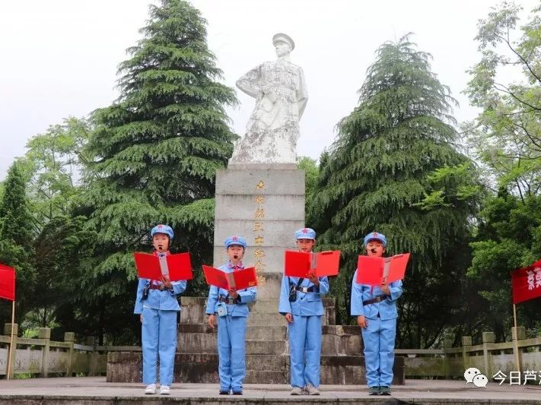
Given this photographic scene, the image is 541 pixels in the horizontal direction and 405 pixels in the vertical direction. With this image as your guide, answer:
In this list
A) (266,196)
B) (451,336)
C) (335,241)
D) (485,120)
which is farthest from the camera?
(451,336)

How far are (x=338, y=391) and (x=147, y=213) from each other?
8.03 m

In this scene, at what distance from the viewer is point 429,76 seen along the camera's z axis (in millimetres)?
13901

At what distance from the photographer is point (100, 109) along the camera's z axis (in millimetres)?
14738

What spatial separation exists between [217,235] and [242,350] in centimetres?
402

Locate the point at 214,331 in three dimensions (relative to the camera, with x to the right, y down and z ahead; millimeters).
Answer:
(-725, 1664, 8076)

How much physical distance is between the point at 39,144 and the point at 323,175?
9585 mm

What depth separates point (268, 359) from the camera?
7395 millimetres

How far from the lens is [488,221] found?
10378 mm

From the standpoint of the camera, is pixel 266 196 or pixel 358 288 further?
pixel 266 196

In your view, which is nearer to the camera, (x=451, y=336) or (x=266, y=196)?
(x=266, y=196)

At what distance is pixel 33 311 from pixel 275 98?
949 centimetres

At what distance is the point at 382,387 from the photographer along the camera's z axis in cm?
510

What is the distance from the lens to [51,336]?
14516mm

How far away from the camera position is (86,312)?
14300 mm

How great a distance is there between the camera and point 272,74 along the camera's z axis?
393 inches

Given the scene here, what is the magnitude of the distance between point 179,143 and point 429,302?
22.1 ft

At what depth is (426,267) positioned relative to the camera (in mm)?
12525

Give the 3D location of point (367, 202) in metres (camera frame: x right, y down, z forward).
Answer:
(1.99, 0.00, 12.83)

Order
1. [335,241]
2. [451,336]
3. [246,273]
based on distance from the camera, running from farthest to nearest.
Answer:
1. [451,336]
2. [335,241]
3. [246,273]

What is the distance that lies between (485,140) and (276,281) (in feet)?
20.0

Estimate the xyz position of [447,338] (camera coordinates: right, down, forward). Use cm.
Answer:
(362, 278, 1283)

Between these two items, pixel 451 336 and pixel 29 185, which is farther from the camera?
pixel 29 185
